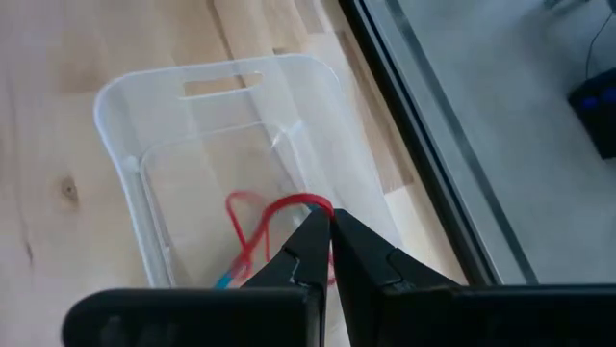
At what distance from the camera does point (x=516, y=20) appear? ~2.09 metres
Am I right that point (x=524, y=26) is closer to the camera than point (x=347, y=271), or not? Reply YES or NO. NO
Tell me the distance from the camera to point (x=556, y=36). ~2.20 metres
